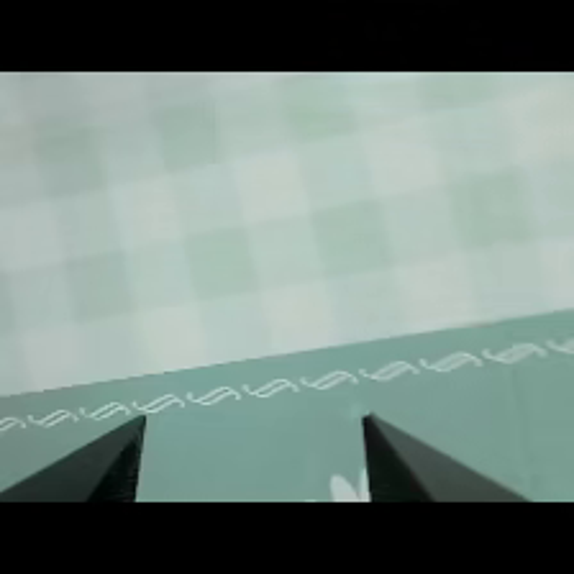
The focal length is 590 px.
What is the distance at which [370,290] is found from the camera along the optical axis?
36.4 cm

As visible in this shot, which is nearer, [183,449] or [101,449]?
[101,449]

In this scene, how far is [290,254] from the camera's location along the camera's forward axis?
0.37 metres

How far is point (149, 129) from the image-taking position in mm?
384

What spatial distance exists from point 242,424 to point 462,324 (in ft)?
0.49

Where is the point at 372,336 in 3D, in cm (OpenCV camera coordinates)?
(7.6, 1.1, 36.3)

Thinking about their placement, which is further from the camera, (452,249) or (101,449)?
(452,249)

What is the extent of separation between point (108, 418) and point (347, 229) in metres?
0.20

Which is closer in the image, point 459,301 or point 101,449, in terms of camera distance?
point 101,449

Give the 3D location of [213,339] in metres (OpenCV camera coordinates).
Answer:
(-0.023, 0.013, 0.376)

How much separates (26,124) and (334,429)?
0.936 ft

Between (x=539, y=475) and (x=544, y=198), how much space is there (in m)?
0.17

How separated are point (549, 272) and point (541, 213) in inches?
1.40

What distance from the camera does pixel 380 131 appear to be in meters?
0.37

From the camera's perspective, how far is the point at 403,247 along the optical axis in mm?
362

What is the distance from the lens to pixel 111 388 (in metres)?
0.39

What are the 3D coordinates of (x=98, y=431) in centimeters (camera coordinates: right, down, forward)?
(-9.9, 7.5, 38.7)

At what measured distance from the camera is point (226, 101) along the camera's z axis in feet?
1.24

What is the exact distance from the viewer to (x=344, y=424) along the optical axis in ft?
1.19

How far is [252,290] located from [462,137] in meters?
0.16

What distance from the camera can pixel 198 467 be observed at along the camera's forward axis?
0.38m
